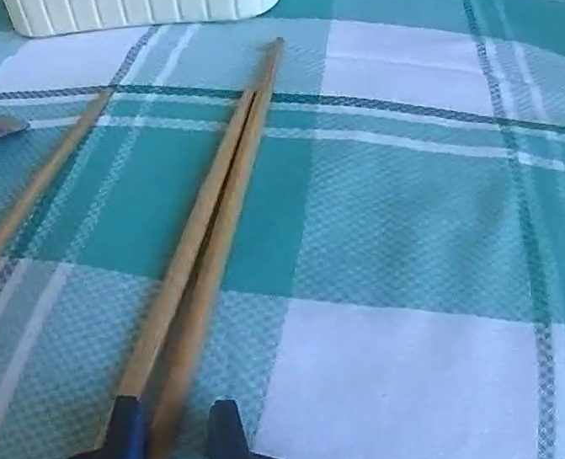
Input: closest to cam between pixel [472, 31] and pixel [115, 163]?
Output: pixel [115, 163]
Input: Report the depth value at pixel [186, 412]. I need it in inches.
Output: 5
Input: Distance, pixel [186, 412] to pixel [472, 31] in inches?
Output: 9
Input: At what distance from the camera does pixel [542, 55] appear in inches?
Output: 10
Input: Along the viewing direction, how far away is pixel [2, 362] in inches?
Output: 5
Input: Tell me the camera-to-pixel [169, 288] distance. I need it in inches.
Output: 6
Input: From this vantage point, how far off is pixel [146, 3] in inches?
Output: 10
